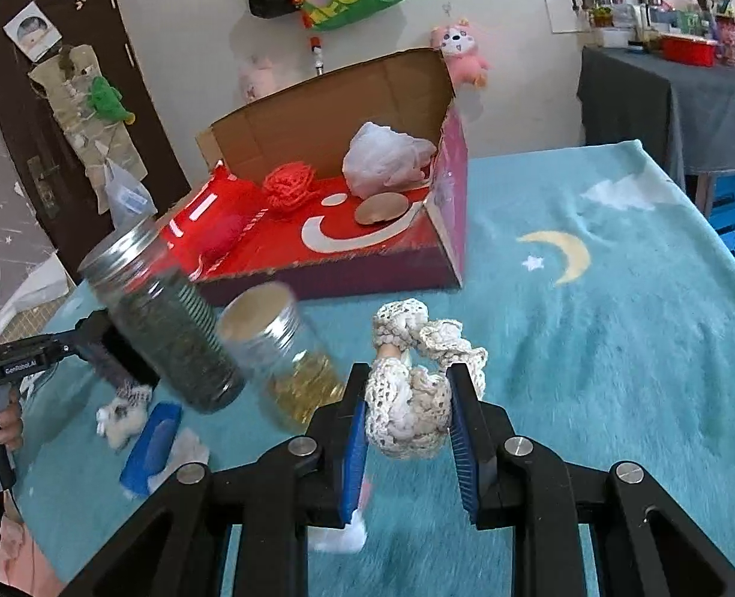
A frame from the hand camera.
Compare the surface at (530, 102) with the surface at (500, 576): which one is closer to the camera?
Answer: The surface at (500, 576).
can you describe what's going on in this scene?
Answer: a black gripper is holding a knitted or crocheted item above a cloth-covered surface. there's an open cardboard box with a few things in it, plus two jars and some small items off to the left. toys hang on the wall behind, and another table with stuff on it is in the back corner.
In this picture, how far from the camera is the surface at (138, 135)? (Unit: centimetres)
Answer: About 137.8cm.
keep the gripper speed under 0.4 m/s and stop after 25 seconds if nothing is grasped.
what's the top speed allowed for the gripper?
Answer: the gripper has to stay under 0.4 m/s.
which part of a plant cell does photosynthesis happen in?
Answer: the chloroplast
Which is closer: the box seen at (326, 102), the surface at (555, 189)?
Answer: The surface at (555, 189).
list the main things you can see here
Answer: open cardboard box, two jars, crocheted item, plastic bag, gripper
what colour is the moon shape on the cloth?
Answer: the moon is a pale yellow.
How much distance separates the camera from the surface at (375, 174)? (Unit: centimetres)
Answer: About 36.2cm.
